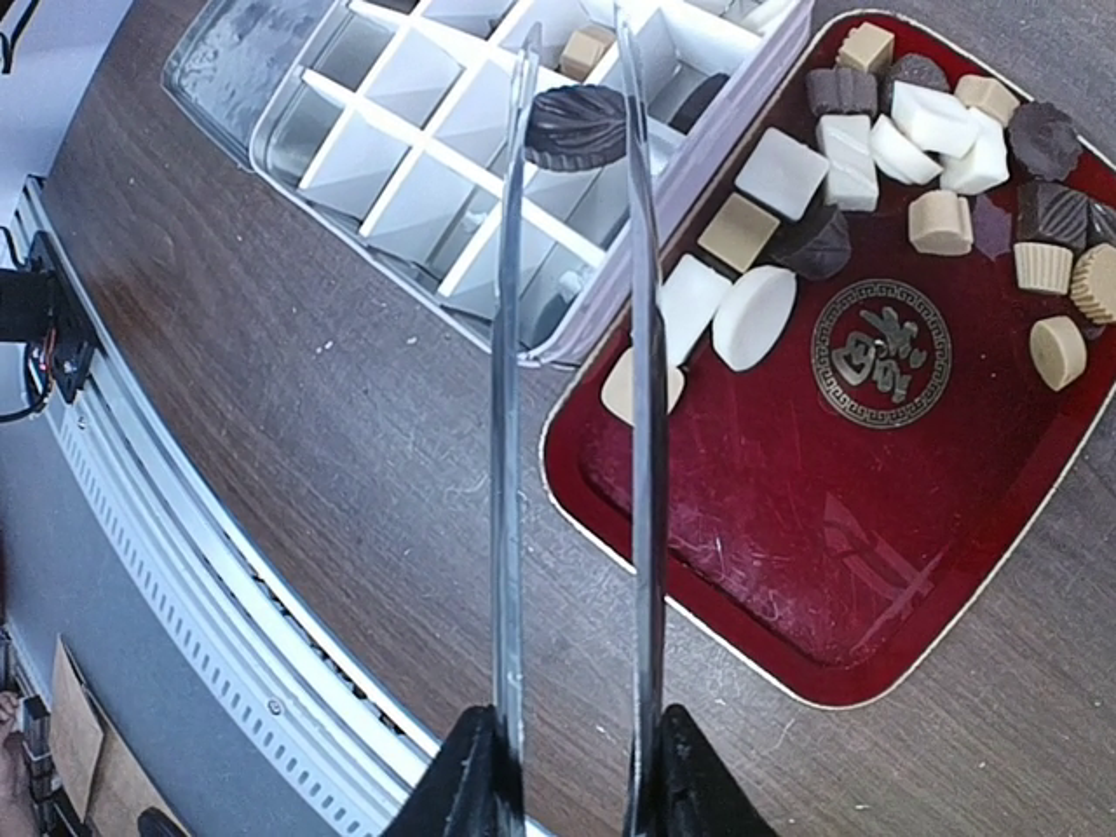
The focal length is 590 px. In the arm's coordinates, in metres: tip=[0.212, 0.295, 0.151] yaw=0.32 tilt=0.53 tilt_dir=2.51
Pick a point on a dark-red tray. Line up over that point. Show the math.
Dark-red tray: pixel (785, 576)
Going straight down, the gripper lands at: (689, 559)
Error right in the image ~ 0.038 m
Error up in the image ~ -0.006 m
Image right, in the arm's axes = (cos(yaw), sin(yaw)) = (cos(0.32), sin(0.32)) = (0.949, 0.315)
Image up, in the arm's axes = (-sin(yaw), cos(yaw)) = (-0.315, 0.949)
Move = error right * image right + error up * image up = 0.038 * (0.949, 0.315) + (-0.006) * (-0.315, 0.949) = (0.038, 0.006) m
Goal = tip + move = (0.212, 0.295) + (0.038, 0.006) = (0.250, 0.301) m
Distance to move = sqrt(0.038**2 + 0.006**2) = 0.038 m
Lined up before moving (within 0.02 m)? 0.038 >= 0.02, so no
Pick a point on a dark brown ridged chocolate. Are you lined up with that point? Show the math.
Dark brown ridged chocolate: pixel (576, 126)
Going straight down, the gripper lands at: (689, 559)
Error right in the image ~ -0.013 m
Error up in the image ~ 0.130 m
Image right, in the arm's axes = (cos(yaw), sin(yaw)) = (cos(0.32), sin(0.32)) = (0.949, 0.315)
Image up, in the arm's axes = (-sin(yaw), cos(yaw)) = (-0.315, 0.949)
Move = error right * image right + error up * image up = -0.013 * (0.949, 0.315) + 0.130 * (-0.315, 0.949) = (-0.053, 0.119) m
Goal = tip + move = (0.212, 0.295) + (-0.053, 0.119) = (0.159, 0.414) m
Distance to move = sqrt((-0.053)**2 + 0.119**2) = 0.130 m
Lined up (within 0.02 m)? 0.130 >= 0.02, so no
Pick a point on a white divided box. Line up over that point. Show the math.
White divided box: pixel (419, 157)
Going straight down, the gripper lands at: (689, 559)
Error right in the image ~ -0.085 m
Error up in the image ~ 0.151 m
Image right, in the arm's axes = (cos(yaw), sin(yaw)) = (cos(0.32), sin(0.32)) = (0.949, 0.315)
Image up, in the arm's axes = (-sin(yaw), cos(yaw)) = (-0.315, 0.949)
Move = error right * image right + error up * image up = -0.085 * (0.949, 0.315) + 0.151 * (-0.315, 0.949) = (-0.128, 0.117) m
Goal = tip + move = (0.212, 0.295) + (-0.128, 0.117) = (0.084, 0.412) m
Distance to move = sqrt((-0.128)**2 + 0.117**2) = 0.173 m
Lined up before moving (within 0.02 m)? 0.173 >= 0.02, so no
